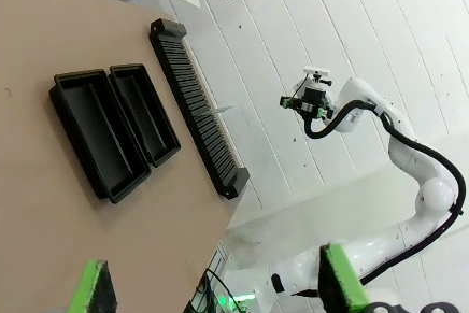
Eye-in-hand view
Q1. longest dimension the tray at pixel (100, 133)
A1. Maybe 18.8 cm.

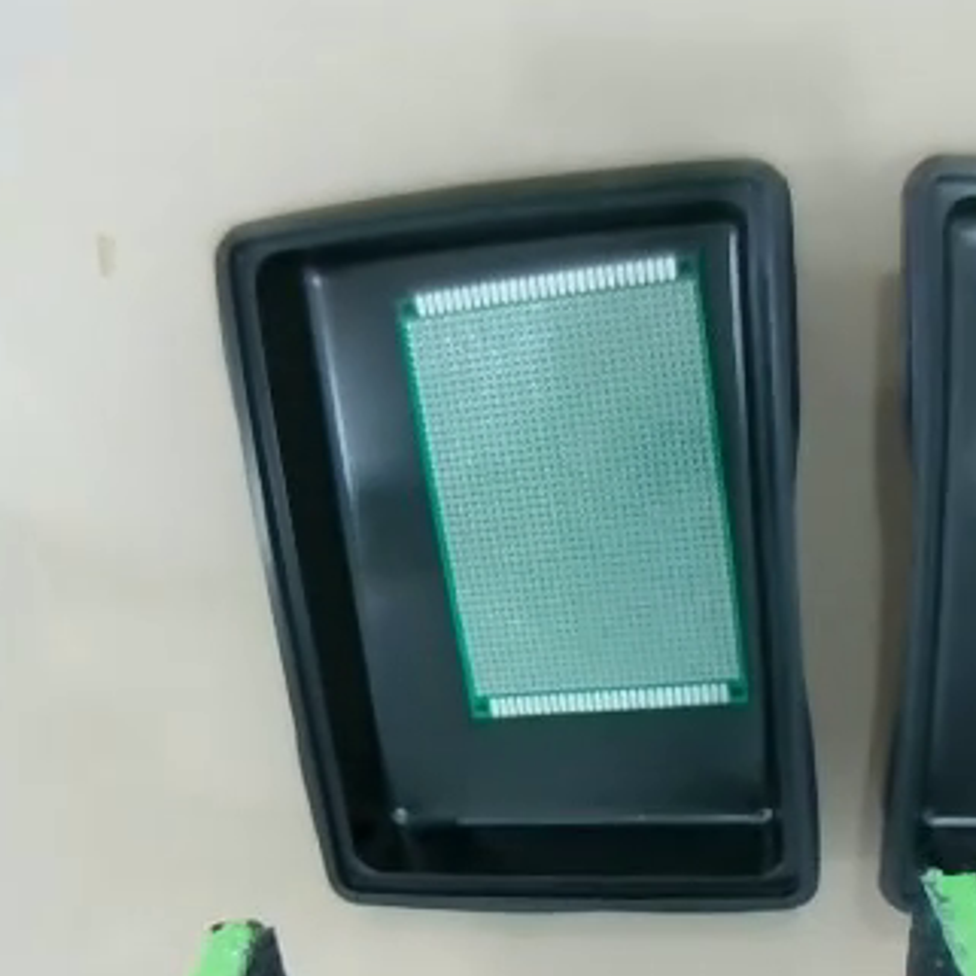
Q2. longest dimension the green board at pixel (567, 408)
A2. Maybe 12.0 cm.

